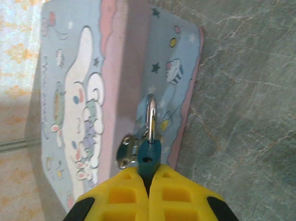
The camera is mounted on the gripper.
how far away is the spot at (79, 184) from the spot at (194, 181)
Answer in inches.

Straight line: 4 inches.

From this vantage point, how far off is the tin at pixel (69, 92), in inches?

Depth: 5 inches.

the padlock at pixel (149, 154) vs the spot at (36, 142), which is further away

My answer is the spot at (36, 142).

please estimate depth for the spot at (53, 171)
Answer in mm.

Approximately 174 millimetres.

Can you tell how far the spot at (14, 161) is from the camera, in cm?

68 centimetres, roughly.

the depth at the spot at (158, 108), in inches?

Close to 5 inches.

